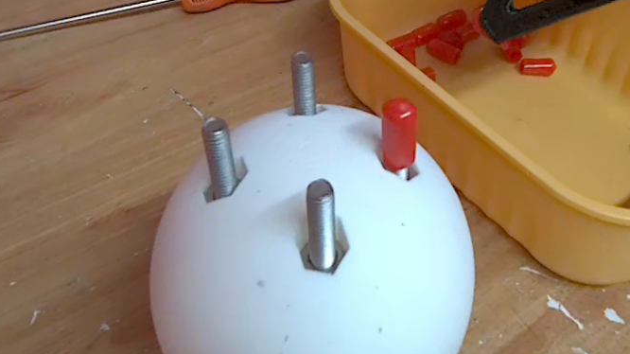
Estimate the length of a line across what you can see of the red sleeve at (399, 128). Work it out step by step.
True size: about 2.4 cm
Edge pixels: (399, 98), (399, 171)
Size in pixels = 171 - 98 = 73 px
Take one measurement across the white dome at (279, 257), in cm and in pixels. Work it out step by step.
True size: about 10.7 cm
Edge pixels: (169, 202), (460, 348)
Size in pixels = sqrt((460 - 169)^2 + (348 - 202)^2) = 326 px
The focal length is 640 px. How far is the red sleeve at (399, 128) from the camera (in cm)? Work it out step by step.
Distance from the camera = focal length * true size / size in pixels = 640 * 2.4 / 73 = 21.0 cm
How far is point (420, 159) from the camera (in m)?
0.23
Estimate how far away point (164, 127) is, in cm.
37.8
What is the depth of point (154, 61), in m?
0.42
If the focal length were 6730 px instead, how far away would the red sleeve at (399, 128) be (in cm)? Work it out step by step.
Distance from the camera = focal length * true size / size in pixels = 6730 * 2.4 / 73 = 221.3 cm
